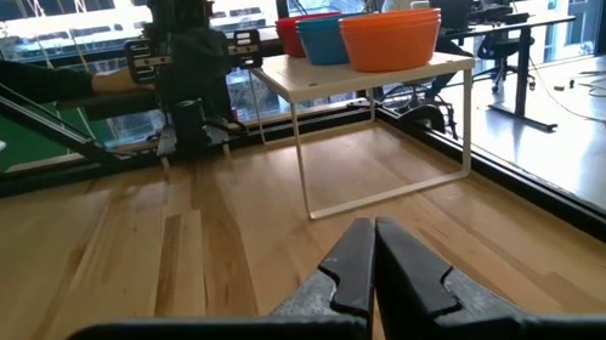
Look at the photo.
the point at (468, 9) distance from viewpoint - 264.8 cm
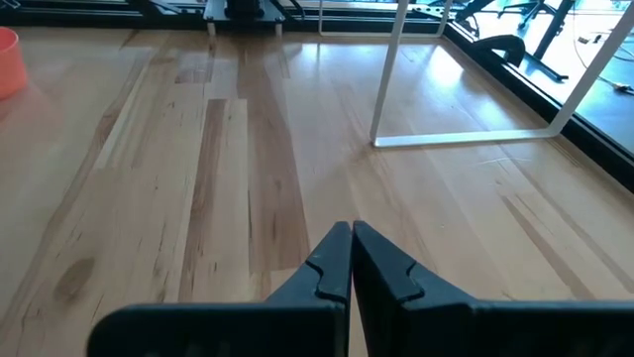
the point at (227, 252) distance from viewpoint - 23.0 cm
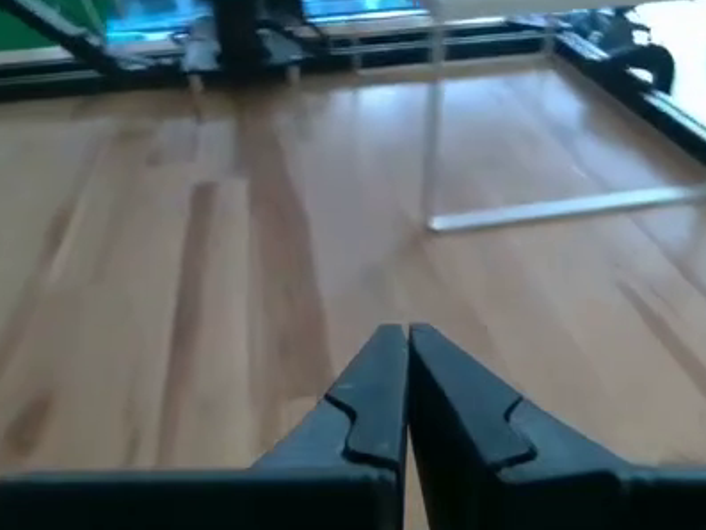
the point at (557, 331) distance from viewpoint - 32.4 cm
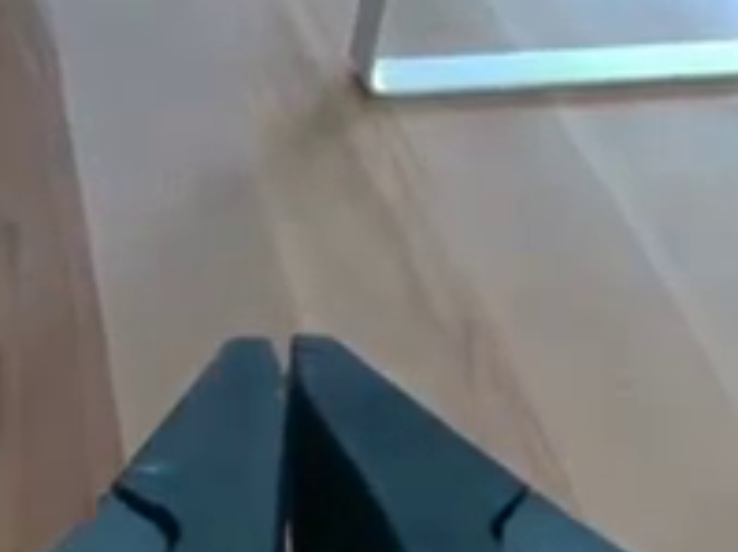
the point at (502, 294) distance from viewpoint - 29.2 cm
